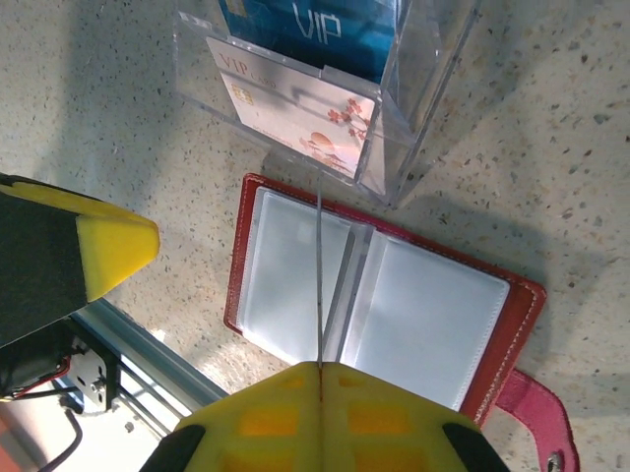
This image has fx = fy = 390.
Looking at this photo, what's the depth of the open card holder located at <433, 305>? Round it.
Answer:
0.17 meters
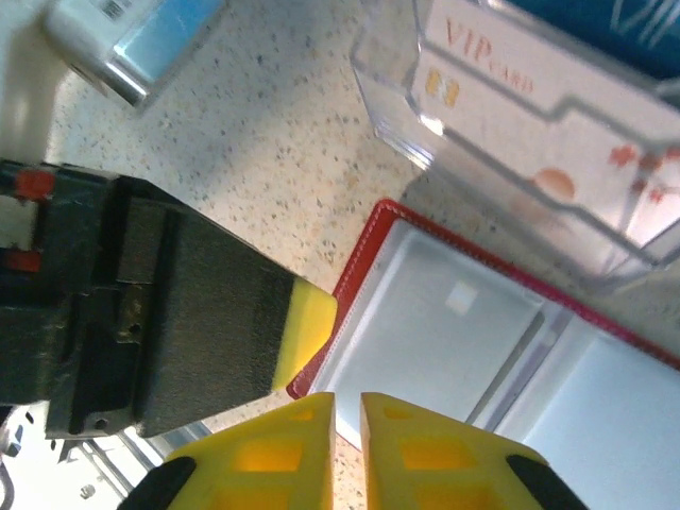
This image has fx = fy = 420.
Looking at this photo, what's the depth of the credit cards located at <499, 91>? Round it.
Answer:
0.12 meters
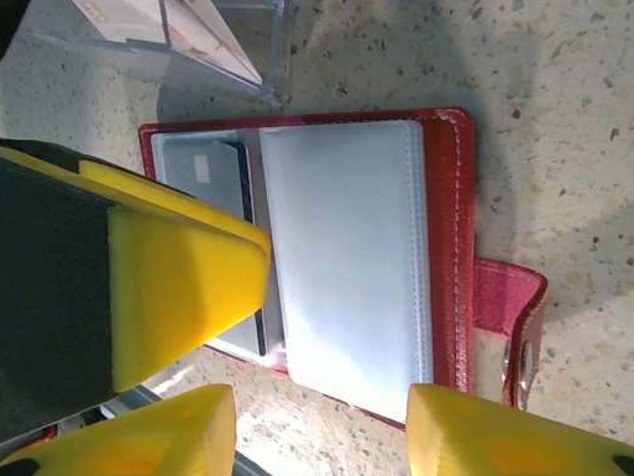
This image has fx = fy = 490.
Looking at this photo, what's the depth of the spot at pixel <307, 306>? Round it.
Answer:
0.17 meters
